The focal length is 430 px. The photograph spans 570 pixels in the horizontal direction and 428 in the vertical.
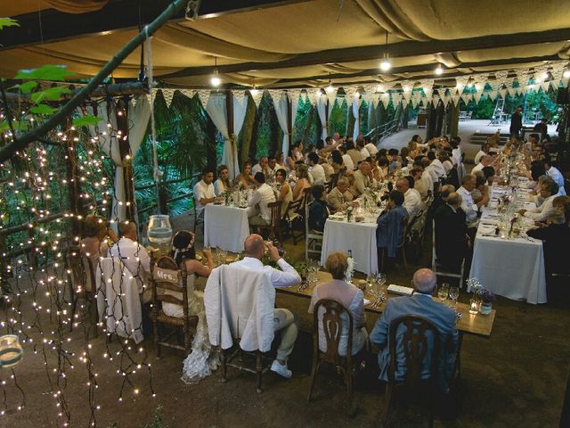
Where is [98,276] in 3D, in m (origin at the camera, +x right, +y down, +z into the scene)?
(-1.98, 0.67, 4.57)

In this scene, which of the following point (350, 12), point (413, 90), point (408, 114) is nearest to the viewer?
point (350, 12)

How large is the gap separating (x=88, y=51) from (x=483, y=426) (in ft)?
15.8

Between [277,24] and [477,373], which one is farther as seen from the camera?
[477,373]

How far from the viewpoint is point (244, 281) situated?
141 inches

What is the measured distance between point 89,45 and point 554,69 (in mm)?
7602

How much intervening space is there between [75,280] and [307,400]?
277cm

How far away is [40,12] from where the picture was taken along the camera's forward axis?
3.14 metres

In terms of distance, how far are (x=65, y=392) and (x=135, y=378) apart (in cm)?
59

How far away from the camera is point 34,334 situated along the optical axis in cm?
477

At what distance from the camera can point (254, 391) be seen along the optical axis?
3.80 meters

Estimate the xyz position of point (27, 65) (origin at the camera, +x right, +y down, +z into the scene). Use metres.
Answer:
(-3.04, -1.75, 5.07)

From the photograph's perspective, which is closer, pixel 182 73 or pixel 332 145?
pixel 182 73

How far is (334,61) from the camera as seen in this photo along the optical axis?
240 inches

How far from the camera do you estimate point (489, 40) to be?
5.12 metres

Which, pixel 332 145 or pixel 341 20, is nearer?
pixel 341 20

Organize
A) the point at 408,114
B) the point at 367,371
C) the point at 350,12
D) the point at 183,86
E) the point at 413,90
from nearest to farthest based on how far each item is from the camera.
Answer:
the point at 350,12, the point at 367,371, the point at 183,86, the point at 413,90, the point at 408,114

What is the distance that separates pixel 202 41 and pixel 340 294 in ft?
8.47

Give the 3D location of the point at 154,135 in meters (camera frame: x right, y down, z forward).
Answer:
(-0.44, -0.26, 1.44)

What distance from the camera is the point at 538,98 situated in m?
28.2

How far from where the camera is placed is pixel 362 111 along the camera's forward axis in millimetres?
20609

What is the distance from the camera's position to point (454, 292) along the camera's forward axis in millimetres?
3705

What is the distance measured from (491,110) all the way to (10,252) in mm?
33798
